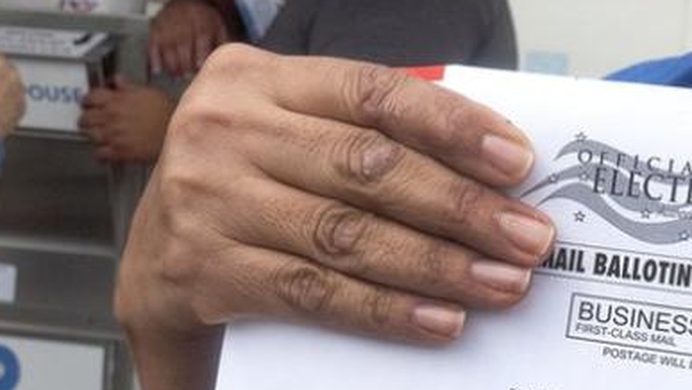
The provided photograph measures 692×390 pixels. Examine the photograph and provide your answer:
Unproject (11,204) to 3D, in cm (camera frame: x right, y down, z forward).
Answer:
(-83, 2, 327)

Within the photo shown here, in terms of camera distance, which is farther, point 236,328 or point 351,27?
point 351,27

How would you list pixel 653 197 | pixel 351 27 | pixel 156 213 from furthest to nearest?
pixel 351 27
pixel 156 213
pixel 653 197

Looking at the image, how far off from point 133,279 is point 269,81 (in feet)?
0.71

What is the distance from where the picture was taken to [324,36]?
7.34ft

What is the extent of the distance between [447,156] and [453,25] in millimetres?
1459

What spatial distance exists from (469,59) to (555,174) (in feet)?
4.79

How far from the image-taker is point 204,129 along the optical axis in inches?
33.3

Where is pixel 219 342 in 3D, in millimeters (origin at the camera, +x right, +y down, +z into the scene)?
(-91, 107, 948)

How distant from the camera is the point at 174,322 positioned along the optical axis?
0.92 m

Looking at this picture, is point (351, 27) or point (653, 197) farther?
point (351, 27)

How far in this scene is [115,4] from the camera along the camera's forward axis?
11.8 ft

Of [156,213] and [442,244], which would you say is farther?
[156,213]

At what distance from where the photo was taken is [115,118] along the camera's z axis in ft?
9.39

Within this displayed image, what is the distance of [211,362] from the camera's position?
0.96 metres

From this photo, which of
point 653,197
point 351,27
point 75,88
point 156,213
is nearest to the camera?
point 653,197

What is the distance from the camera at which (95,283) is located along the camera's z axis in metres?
3.22

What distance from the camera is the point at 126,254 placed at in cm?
99

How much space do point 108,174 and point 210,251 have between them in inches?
91.2

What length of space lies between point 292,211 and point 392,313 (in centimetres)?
9

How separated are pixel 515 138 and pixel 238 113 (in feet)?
0.60

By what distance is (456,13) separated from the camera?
2.20 metres

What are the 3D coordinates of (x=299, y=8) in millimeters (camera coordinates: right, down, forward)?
(-83, -339, 2360)
